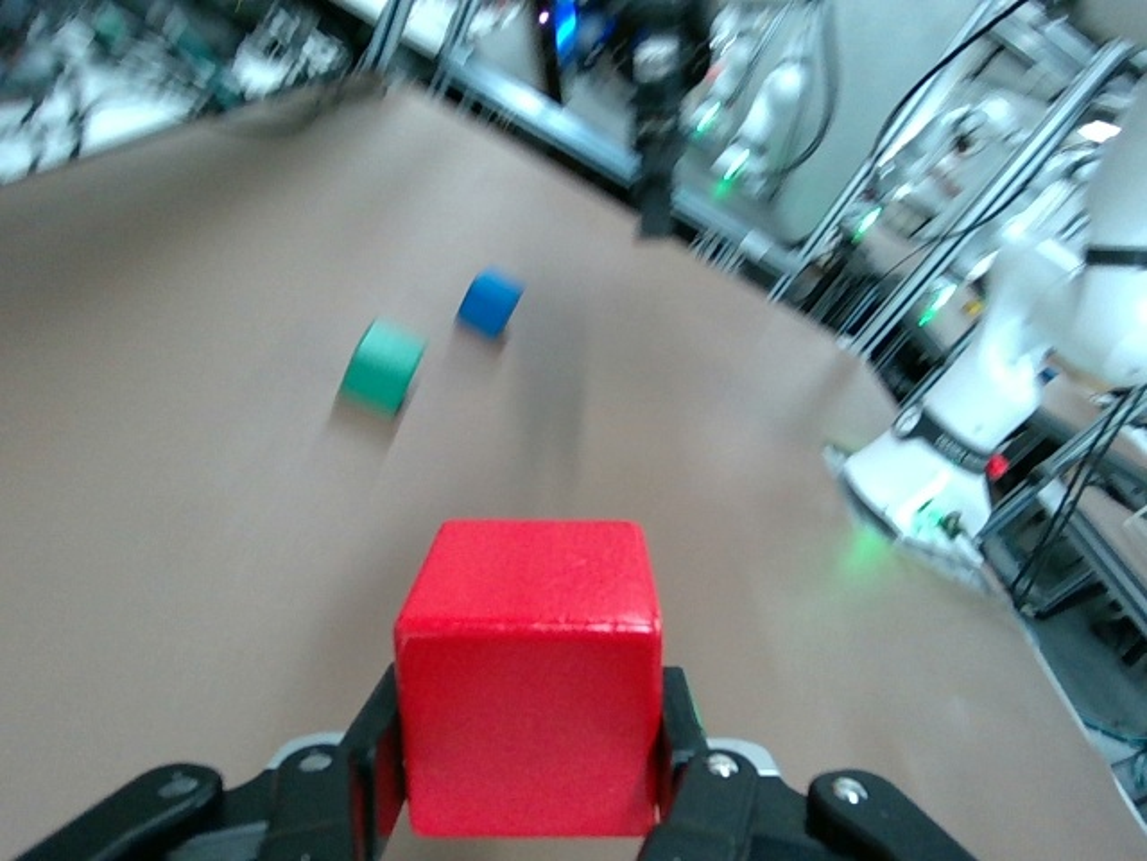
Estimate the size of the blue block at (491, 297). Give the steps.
True size ≈ 6.6 cm
Endpoints: (476, 328), (503, 275)
Apparent size = √((503 − 476)² + (328 − 275)²) = 59 px
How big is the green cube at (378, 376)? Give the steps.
True size ≈ 6.9 cm
Endpoints: (367, 404), (398, 329)
Apparent size = √((398 − 367)² + (404 − 329)²) = 81 px
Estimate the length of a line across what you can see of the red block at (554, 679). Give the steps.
True size ≈ 4.8 cm
Endpoints: (398, 679), (660, 679)
Apparent size = 660 − 398 = 262 px
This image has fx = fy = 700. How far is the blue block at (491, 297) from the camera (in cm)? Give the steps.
Depth = focal length × true size / apparent size = 700 × 6.6 / 59 = 78.3 cm
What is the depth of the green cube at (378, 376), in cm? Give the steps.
Depth = focal length × true size / apparent size = 700 × 6.9 / 81 = 59.6 cm
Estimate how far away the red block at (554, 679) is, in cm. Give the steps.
Depth = focal length × true size / apparent size = 700 × 4.8 / 262 = 12.8 cm
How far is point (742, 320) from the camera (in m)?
1.340
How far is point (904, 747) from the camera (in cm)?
60.9
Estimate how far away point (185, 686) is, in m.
0.357
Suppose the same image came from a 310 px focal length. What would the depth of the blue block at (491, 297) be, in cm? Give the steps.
Depth = focal length × true size / apparent size = 310 × 6.6 / 59 = 34.7 cm
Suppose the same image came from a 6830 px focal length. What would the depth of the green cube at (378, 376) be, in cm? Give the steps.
Depth = focal length × true size / apparent size = 6830 × 6.9 / 81 = 581.8 cm
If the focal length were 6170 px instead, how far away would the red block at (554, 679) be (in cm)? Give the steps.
Depth = focal length × true size / apparent size = 6170 × 4.8 / 262 = 113.0 cm
